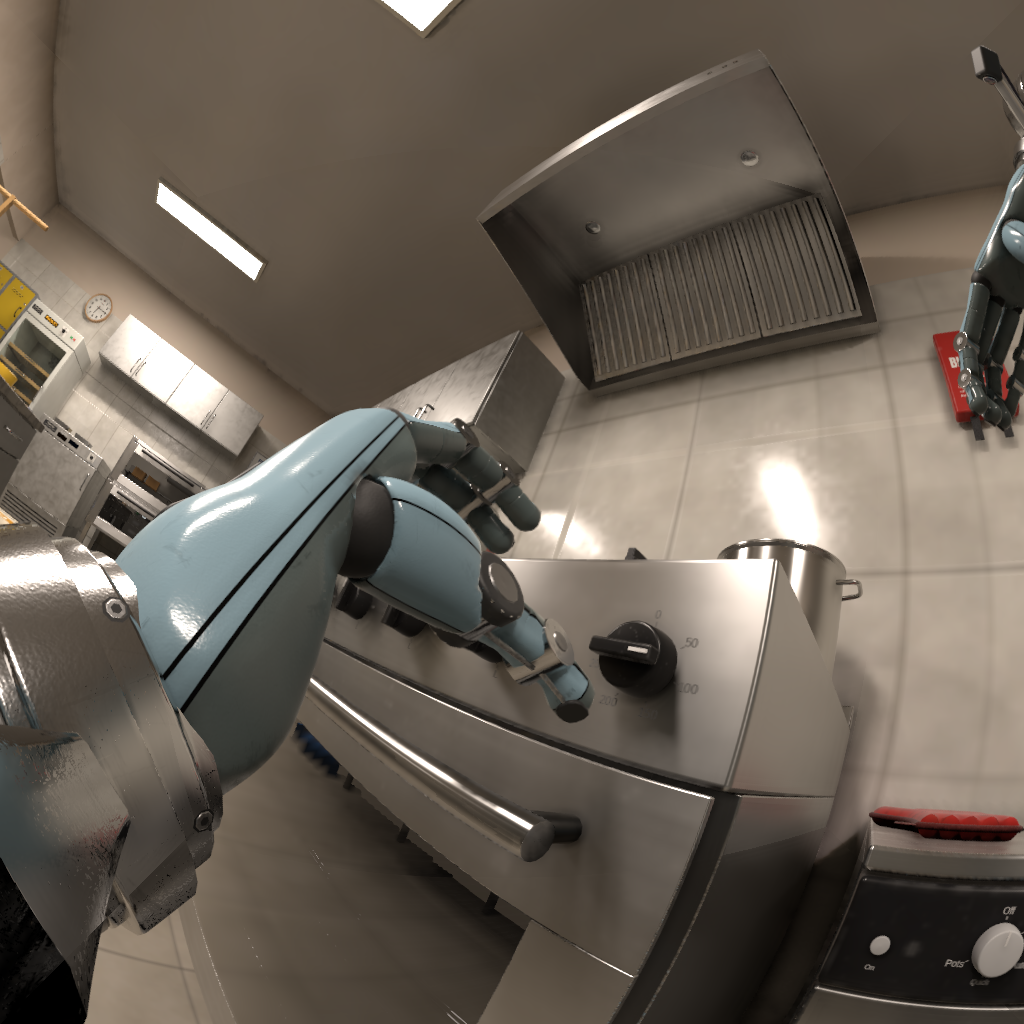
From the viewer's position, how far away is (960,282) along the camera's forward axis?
0.805 meters

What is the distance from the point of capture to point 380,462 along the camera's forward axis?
11.8 cm

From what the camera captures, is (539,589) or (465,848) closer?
(465,848)

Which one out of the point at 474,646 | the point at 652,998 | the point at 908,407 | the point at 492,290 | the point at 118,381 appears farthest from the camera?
the point at 118,381

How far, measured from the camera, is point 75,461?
7.870 feet

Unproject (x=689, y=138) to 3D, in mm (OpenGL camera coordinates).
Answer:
(563, 1186, -1067)

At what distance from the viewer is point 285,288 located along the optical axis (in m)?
2.952

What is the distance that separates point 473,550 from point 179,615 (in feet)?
0.265

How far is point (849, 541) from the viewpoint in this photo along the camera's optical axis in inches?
32.50

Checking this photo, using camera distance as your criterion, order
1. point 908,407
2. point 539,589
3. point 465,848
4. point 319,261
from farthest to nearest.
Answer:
point 319,261
point 908,407
point 539,589
point 465,848

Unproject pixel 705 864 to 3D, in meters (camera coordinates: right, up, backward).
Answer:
(0.103, -0.189, -0.184)

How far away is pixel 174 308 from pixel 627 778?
512.2cm

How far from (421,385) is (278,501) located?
7.903ft

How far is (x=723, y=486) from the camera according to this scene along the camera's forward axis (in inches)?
45.24

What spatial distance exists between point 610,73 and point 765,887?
7.156 ft

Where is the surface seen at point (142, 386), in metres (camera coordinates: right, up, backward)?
(-3.197, 1.086, -3.038)

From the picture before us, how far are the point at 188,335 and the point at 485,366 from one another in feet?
11.966

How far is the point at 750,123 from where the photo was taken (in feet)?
3.056

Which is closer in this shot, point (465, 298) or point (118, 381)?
point (465, 298)

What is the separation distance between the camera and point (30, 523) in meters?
0.041

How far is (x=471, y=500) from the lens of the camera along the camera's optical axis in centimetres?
23.6

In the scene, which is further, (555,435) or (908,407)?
(555,435)

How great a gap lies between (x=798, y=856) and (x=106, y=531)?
394.9cm
